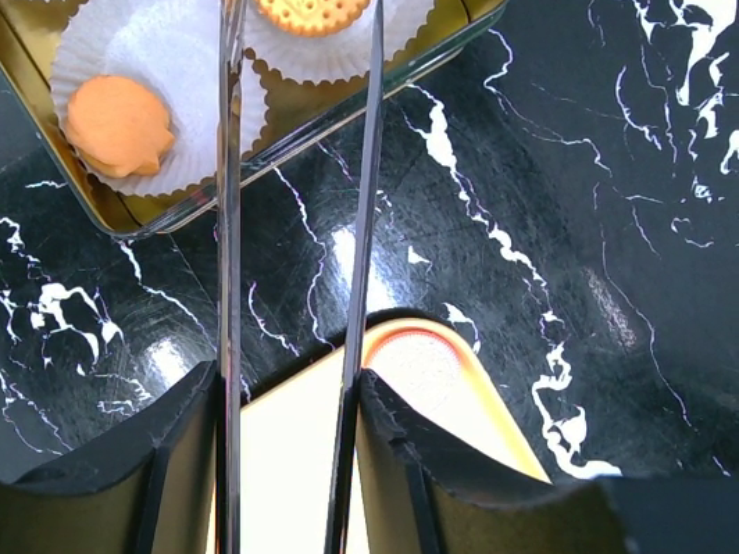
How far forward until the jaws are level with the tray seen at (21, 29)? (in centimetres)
Looks like 15.2 centimetres.
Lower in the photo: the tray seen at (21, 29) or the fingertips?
The fingertips are lower in the photo.
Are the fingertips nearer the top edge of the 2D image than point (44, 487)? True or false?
True.
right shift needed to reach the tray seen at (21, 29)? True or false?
false
